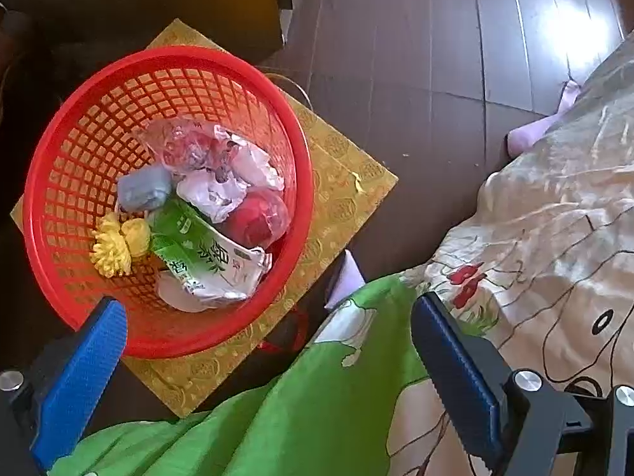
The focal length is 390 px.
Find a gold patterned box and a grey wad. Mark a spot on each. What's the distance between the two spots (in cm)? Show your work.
Gold patterned box: at (344, 180), depth ≈ 41.2 cm
Grey wad: at (143, 190), depth ≈ 32.1 cm
Difference across the image ≈ 18.7 cm
Depth difference = 41.2 − 32.1 = 9.1 cm
Straight-line distance = √(difference across the image² + depth difference²) = √(18.7² + 9.1²) = 20.8 cm
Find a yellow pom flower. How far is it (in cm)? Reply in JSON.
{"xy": [115, 250], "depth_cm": 30.5}
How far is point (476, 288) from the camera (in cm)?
21.0
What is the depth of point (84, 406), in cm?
7.3
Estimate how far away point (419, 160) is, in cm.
56.7
